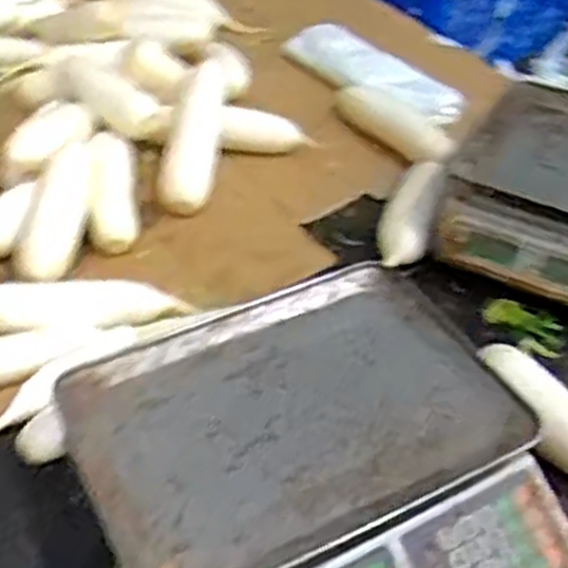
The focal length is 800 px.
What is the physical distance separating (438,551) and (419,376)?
0.14m

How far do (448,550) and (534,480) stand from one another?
0.09m

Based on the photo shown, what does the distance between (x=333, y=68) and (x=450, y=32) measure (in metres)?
1.05

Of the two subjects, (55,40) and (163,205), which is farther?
(55,40)

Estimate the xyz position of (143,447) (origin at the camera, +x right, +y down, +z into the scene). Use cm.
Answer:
(-10.7, 12.4, 60.3)

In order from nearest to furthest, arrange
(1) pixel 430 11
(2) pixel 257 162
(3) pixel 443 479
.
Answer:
(3) pixel 443 479
(2) pixel 257 162
(1) pixel 430 11

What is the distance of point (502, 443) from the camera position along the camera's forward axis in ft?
2.01

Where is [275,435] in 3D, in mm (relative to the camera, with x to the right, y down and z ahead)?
(-7, 118, 621)

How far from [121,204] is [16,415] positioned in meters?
0.30

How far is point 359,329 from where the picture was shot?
0.69m

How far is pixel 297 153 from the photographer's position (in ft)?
3.34

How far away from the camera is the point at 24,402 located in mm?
734

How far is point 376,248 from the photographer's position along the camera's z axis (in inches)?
35.48

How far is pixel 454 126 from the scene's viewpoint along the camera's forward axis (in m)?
1.11

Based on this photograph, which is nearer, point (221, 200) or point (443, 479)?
point (443, 479)

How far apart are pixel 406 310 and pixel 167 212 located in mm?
365

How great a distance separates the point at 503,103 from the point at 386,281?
12.64 inches

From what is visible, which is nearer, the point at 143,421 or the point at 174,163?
the point at 143,421

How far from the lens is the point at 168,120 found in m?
1.00

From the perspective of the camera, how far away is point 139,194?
0.94 metres

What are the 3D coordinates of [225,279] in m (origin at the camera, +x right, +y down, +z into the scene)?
(-0.066, -0.005, 0.897)

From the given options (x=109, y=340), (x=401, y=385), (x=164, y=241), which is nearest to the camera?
(x=401, y=385)

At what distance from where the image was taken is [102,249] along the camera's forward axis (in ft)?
2.97
